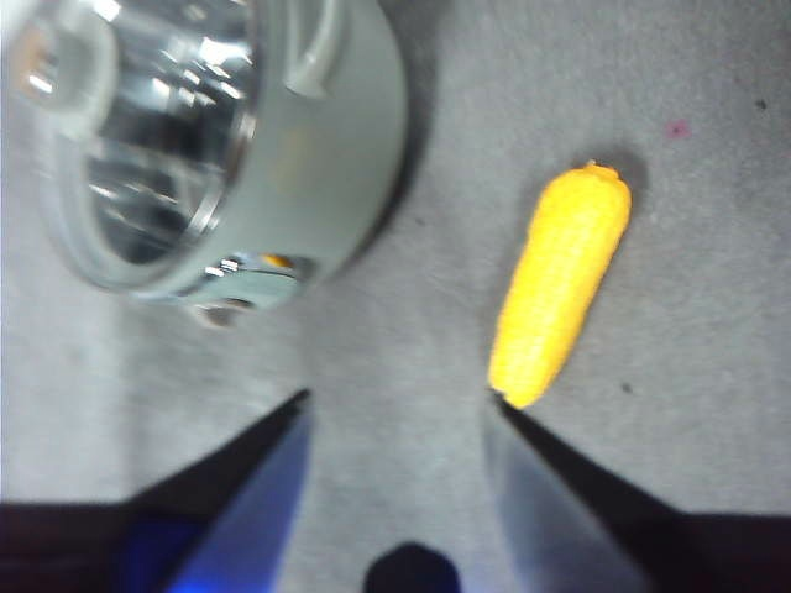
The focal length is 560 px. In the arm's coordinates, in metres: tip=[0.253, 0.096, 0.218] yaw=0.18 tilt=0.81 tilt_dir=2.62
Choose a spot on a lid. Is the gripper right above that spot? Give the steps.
Lid: pixel (166, 151)
Spot straight below the gripper: (660, 394)
Error right in the image ≈ -0.296 m
Error up in the image ≈ 0.162 m
Image right, in the arm's axes = (cos(yaw), sin(yaw)) = (cos(0.18), sin(0.18)) = (0.984, 0.179)
Image up, in the arm's axes = (-sin(yaw), cos(yaw)) = (-0.179, 0.984)
Move = error right × image right + error up × image up = -0.296 × (0.984, 0.179) + 0.162 × (-0.179, 0.984) = (-0.320, 0.106) m
Goal = tip + move = (0.253, 0.096) + (-0.320, 0.106) = (-0.067, 0.202) m
Distance to move = √((-0.320)² + 0.106²) = 0.337 m
Lined up (within 0.02 m)? 0.337 ≥ 0.02, so no
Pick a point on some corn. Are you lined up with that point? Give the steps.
Corn: pixel (581, 216)
Spot straight below the gripper: (660, 394)
Error right in the image ≈ -0.022 m
Error up in the image ≈ 0.086 m
Image right, in the arm's axes = (cos(yaw), sin(yaw)) = (cos(0.18), sin(0.18)) = (0.984, 0.179)
Image up, in the arm's axes = (-sin(yaw), cos(yaw)) = (-0.179, 0.984)
Move = error right × image right + error up × image up = -0.022 × (0.984, 0.179) + 0.086 × (-0.179, 0.984) = (-0.037, 0.081) m
Goal = tip + move = (0.253, 0.096) + (-0.037, 0.081) = (0.216, 0.177) m
Distance to move = √((-0.037)² + 0.081²) = 0.089 m
Lined up (within 0.02 m)? 0.089 ≥ 0.02, so no
